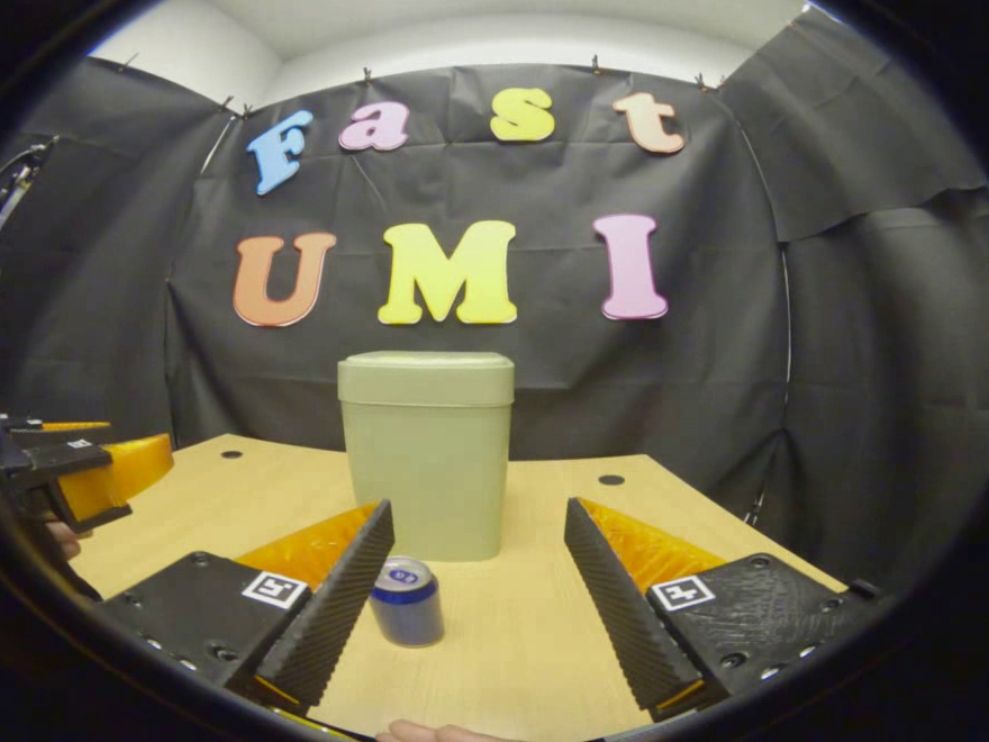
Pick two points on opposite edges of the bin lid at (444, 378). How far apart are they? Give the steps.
Real size ≈ 19.3 cm
Endpoints: (338, 377), (512, 380)
Size in pixels = √((512 - 338)² + (380 - 377)²) = 174 px
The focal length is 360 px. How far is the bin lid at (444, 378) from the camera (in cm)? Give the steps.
Depth = focal length · real size / size in pixels = 360 · 19.3 / 174 = 39.9 cm
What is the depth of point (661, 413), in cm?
81.5
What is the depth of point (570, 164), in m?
0.86
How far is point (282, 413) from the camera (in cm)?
84.6
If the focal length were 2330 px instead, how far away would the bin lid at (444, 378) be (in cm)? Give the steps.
Depth = focal length · real size / size in pixels = 2330 · 19.3 / 174 = 258.4 cm
